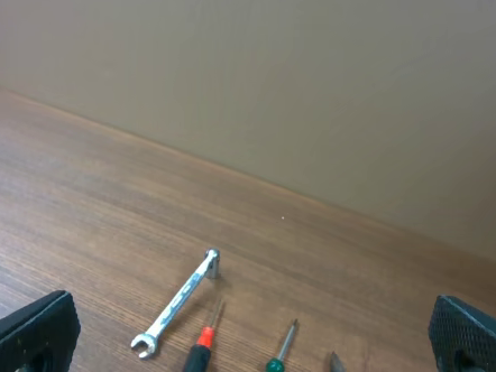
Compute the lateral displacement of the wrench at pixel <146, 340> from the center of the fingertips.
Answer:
The left/right displacement of the wrench relative to the tool tip is 0.087 meters to the left.
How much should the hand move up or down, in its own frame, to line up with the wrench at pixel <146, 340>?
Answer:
The gripper's vertical error to the wrench at pixel <146, 340>, expressed in its own frame, is 0.170 meters down.
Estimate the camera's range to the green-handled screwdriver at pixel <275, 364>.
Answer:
The camera is separated from the green-handled screwdriver at pixel <275, 364> by 0.296 meters.
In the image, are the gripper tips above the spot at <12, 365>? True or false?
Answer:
True.
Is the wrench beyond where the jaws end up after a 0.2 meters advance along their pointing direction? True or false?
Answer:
false
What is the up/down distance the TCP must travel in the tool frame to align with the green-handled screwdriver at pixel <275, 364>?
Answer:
In the end effector's frame, the green-handled screwdriver at pixel <275, 364>'s up/down displacement from the approach line is 0.191 meters down.
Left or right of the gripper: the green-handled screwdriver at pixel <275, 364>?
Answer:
To grasp the green-handled screwdriver at pixel <275, 364>, the jaws have to slide right.
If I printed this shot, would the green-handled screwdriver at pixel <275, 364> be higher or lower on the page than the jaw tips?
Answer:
In the shot, the green-handled screwdriver at pixel <275, 364> appears lower than the jaw tips.
